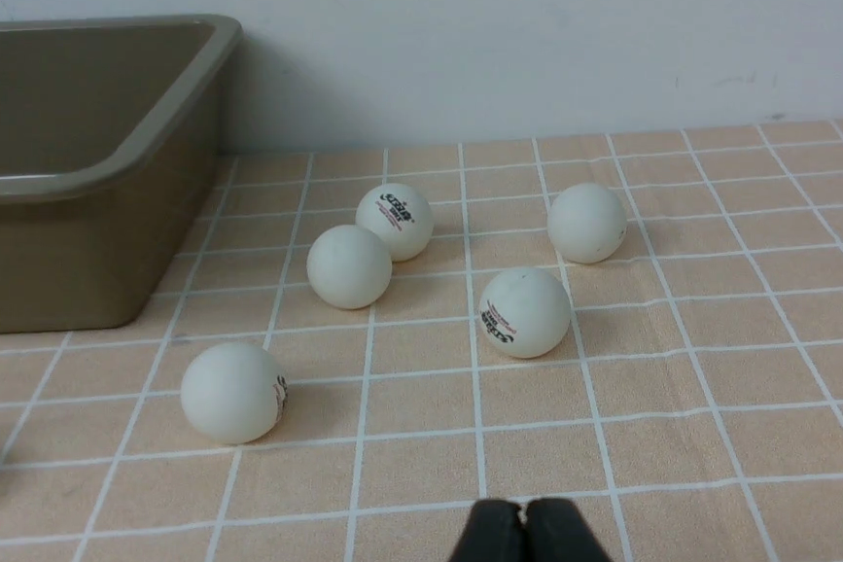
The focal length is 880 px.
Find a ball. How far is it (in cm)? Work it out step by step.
Location: (235, 391)
Endpoints: (196, 430), (271, 355)
Apparent size = √((271 − 196)² + (430 − 355)²) = 106 px
True size ≈ 3.9 cm
Depth = focal length × true size ÷ apparent size = 880 × 3.9 ÷ 106 = 32.4 cm
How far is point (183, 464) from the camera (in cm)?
34.6
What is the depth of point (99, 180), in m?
0.349
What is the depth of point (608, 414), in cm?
35.7
